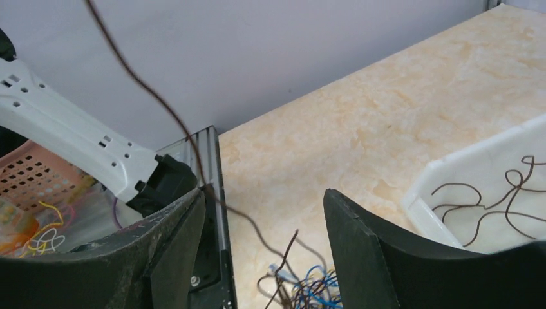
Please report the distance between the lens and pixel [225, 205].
49.5 centimeters.
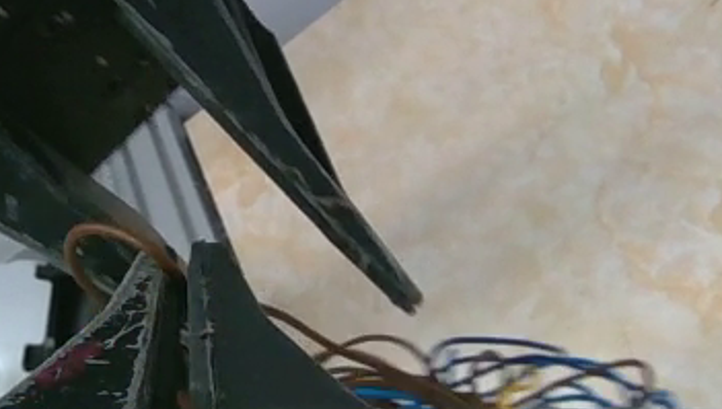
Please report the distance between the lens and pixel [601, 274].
46.6 centimeters.
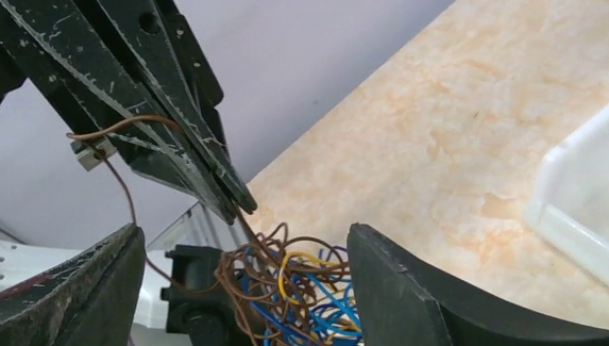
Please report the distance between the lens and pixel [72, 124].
20.4 centimeters.
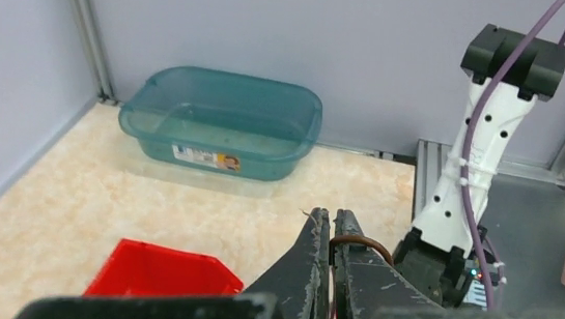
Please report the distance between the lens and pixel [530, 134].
86.6 centimeters.
